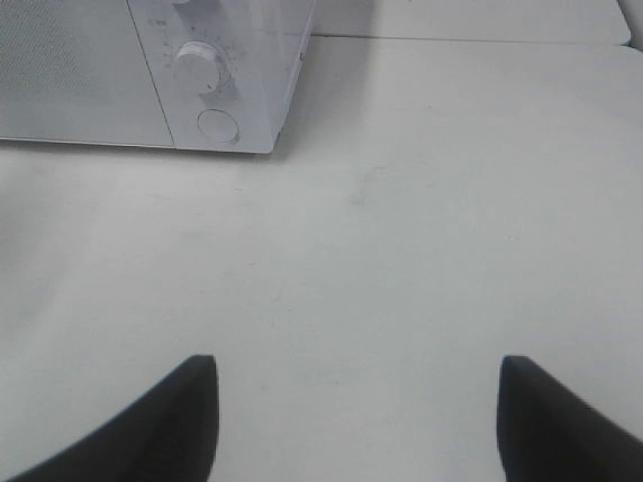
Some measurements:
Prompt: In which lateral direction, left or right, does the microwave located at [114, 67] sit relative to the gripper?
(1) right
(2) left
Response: 2

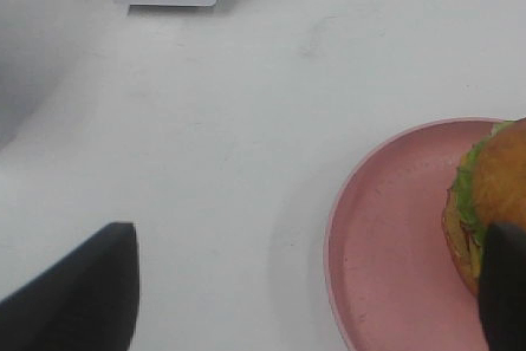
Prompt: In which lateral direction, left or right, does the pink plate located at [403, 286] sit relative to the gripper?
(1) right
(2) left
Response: 1

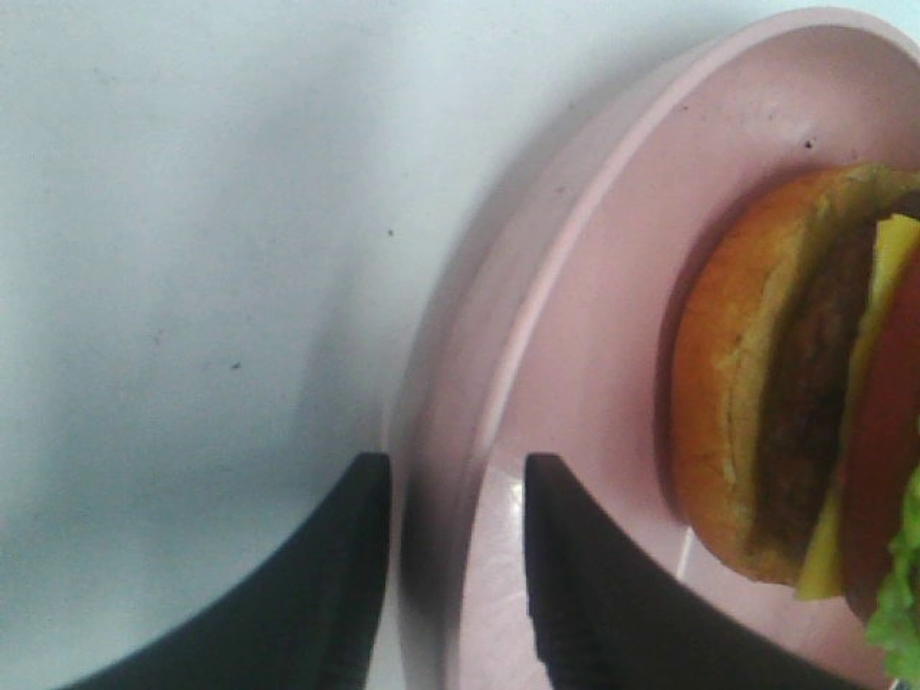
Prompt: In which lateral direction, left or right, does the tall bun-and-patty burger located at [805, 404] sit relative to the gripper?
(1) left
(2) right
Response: 2

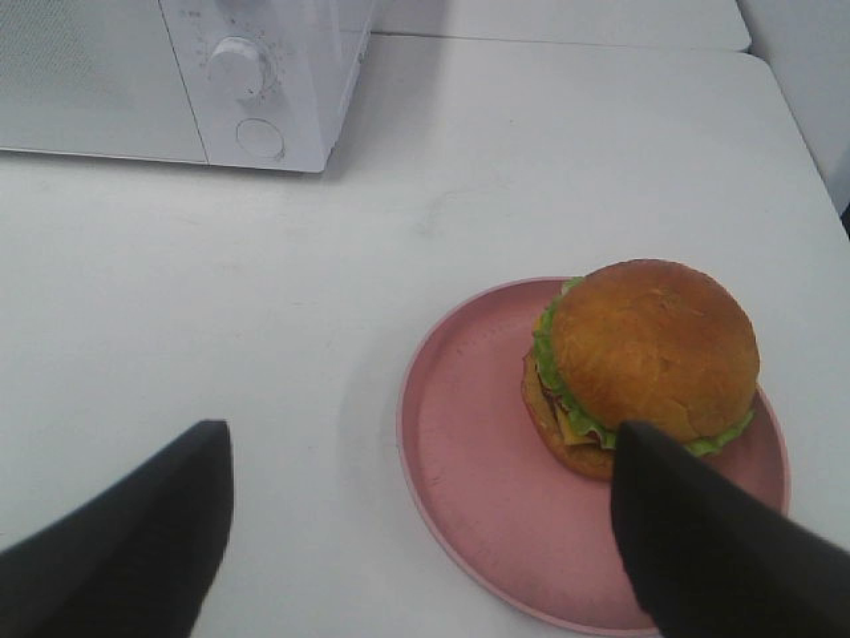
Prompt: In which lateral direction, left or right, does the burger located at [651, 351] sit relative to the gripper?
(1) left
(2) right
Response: 2

